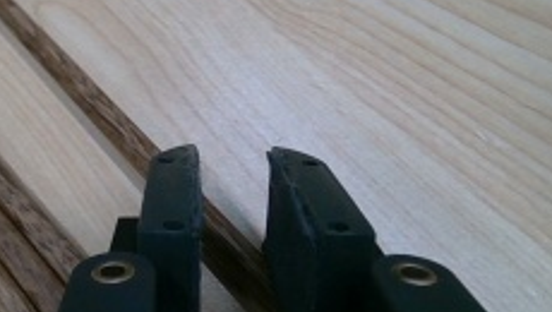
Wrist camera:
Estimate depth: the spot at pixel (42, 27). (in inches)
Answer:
about 5.5 inches
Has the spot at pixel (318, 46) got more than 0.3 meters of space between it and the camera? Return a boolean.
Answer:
false
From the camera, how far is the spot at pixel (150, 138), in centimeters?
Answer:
about 12.5 centimeters
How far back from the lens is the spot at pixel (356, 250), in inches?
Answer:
about 2.9 inches
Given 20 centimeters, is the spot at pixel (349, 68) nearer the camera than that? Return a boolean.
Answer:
true
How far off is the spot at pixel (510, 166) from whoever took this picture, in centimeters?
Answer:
about 13.2 centimeters
